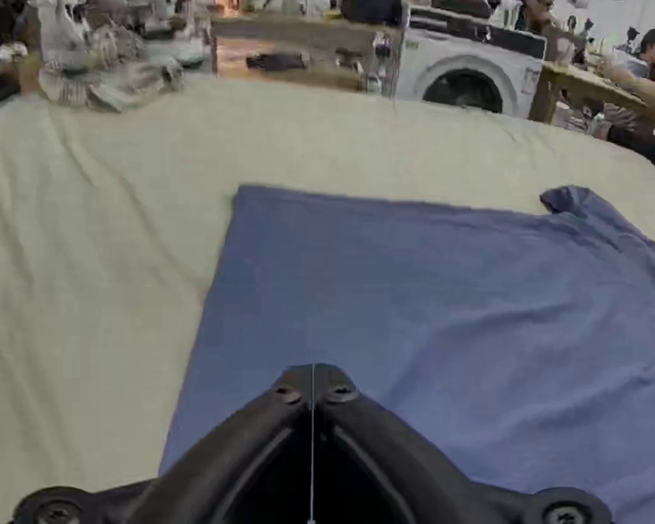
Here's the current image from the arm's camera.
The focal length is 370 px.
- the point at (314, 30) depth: 1298mm
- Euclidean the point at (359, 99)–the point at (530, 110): 898mm
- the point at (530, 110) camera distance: 1297mm
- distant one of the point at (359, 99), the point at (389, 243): The point at (359, 99)
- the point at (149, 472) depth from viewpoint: 187mm
